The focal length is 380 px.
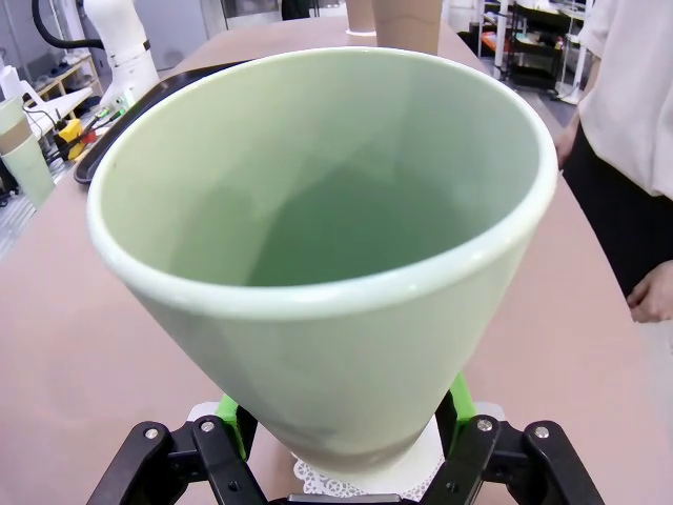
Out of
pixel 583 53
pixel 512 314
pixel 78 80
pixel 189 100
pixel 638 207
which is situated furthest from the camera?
pixel 78 80

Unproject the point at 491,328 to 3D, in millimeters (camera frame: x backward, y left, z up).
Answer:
(-217, -94, -40)

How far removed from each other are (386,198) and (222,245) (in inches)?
2.11

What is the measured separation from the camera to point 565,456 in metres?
0.07

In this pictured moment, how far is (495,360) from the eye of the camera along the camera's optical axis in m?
0.20

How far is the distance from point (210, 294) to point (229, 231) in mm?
69

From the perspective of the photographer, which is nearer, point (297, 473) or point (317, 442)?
point (317, 442)

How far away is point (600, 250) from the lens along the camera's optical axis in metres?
0.25

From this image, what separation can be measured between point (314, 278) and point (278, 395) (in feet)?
0.26

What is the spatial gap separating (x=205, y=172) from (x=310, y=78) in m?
0.04

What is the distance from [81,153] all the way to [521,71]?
9.759 feet

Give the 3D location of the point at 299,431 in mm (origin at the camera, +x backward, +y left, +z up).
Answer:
(-85, 9, -41)

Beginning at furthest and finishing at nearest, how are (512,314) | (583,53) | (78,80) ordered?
(78,80), (583,53), (512,314)

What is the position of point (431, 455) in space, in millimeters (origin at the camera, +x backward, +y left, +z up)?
(-171, -47, -96)

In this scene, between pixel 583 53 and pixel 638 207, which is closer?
pixel 638 207

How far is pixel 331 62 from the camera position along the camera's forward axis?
0.10 m

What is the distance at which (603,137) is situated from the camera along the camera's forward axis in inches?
17.11

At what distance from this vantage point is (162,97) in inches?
21.16

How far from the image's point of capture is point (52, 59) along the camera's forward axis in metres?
2.54

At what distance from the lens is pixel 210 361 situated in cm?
6.2

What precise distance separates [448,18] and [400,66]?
435.3 cm

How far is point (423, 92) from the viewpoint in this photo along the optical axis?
9.1 centimetres
